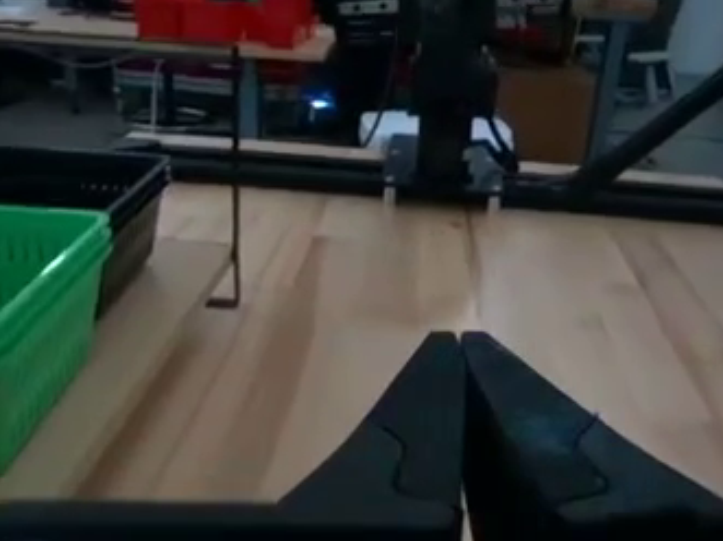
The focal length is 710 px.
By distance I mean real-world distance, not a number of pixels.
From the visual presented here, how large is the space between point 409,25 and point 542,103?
198.4cm

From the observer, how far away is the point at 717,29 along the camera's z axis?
4252 mm

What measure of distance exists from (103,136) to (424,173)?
11.128ft

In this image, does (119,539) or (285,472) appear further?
(285,472)

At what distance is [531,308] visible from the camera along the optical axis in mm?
524

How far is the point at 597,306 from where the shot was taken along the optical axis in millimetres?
534

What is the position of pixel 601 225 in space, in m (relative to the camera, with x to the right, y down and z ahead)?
(0.243, -0.045, 0.701)

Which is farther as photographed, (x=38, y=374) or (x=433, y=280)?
(x=433, y=280)

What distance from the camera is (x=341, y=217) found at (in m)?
0.679

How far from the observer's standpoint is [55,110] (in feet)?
14.037

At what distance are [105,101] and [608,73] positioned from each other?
326.9 centimetres

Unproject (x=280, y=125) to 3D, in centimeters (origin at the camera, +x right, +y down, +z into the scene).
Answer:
(-42.4, -77.2, 376.5)

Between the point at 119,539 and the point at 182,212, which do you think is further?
the point at 182,212

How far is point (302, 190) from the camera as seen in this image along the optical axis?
2.432 feet

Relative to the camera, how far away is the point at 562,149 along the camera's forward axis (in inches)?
95.52

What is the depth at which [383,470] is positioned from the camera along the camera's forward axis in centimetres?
6.5

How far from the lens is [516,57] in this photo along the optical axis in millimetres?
2481

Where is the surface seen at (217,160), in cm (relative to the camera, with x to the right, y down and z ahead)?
(-15.7, -12.2, 78.5)

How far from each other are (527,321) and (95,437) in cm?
31.1

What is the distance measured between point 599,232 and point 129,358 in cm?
48.4

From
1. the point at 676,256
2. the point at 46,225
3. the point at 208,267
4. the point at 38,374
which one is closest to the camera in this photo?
the point at 38,374

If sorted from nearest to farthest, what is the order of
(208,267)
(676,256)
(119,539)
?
(119,539), (208,267), (676,256)

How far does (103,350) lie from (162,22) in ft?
6.647
